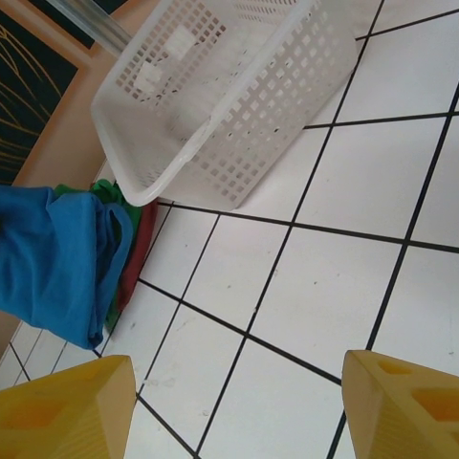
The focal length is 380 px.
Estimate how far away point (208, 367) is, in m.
0.320
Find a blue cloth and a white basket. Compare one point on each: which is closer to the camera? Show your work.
Blue cloth: pixel (51, 267), depth ≈ 43.6 cm
White basket: pixel (219, 81), depth ≈ 52.0 cm
Compare the depths: 43.6 < 52.0
Closer: blue cloth
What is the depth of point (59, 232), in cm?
44.2
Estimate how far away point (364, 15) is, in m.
0.375
